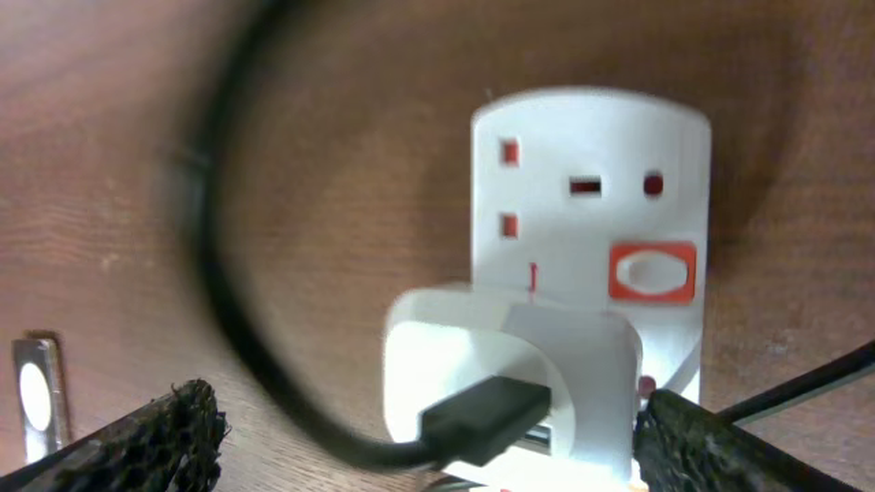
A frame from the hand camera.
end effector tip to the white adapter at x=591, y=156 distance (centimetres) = 8
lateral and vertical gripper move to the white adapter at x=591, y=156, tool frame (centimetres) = right by 4 / up by 4
